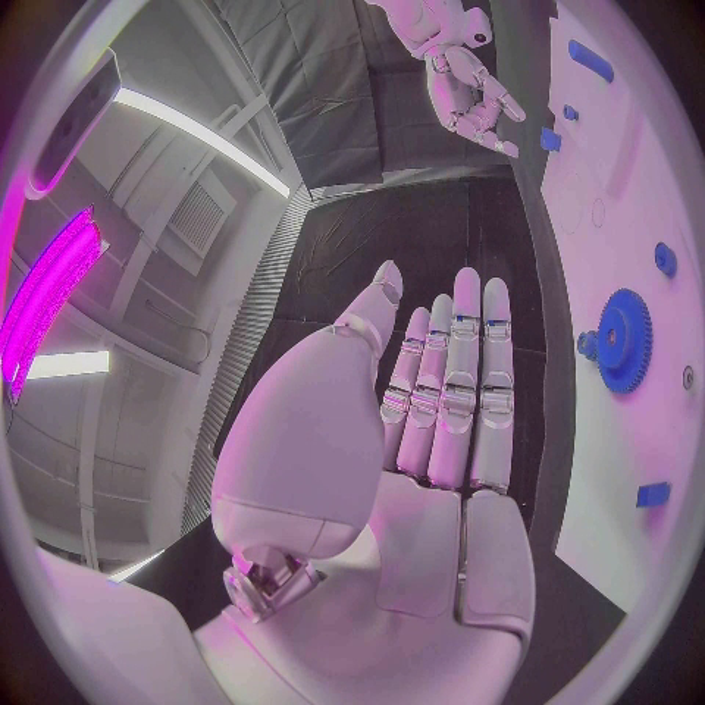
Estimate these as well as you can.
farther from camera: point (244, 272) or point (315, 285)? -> The more distant is point (244, 272).
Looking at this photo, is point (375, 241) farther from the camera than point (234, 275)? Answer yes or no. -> no
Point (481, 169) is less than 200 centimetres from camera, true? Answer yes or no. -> yes
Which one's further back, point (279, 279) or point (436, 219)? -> Point (279, 279) is more distant.
